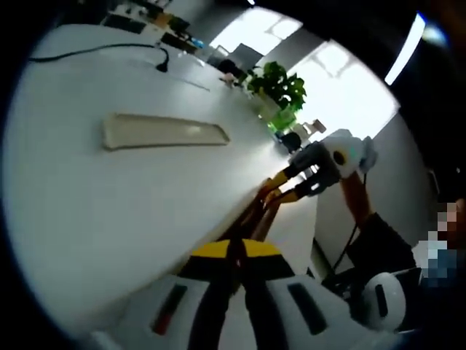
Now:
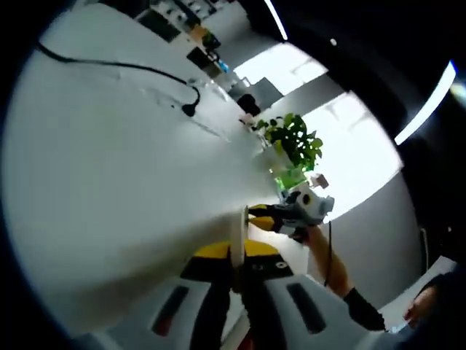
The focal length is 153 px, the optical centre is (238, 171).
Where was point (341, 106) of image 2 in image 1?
[324, 54]
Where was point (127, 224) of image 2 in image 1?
[112, 125]
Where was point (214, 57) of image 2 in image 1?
[185, 37]
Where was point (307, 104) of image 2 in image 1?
[290, 58]
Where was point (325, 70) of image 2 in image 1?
[300, 24]
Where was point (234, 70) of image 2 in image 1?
[210, 44]
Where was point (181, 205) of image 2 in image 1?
[159, 118]
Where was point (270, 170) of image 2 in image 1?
[259, 116]
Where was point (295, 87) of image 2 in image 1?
[274, 45]
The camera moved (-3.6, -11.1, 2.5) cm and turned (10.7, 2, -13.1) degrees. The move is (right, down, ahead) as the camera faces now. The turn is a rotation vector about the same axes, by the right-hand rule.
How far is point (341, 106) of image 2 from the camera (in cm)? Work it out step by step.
In image 1: (324, 54)
Lens distortion: too large to triangulate
Depth by eye: about 201.7 cm
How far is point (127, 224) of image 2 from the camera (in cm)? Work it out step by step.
In image 1: (112, 125)
Lens distortion: too large to triangulate
Depth by eye: about 10.6 cm
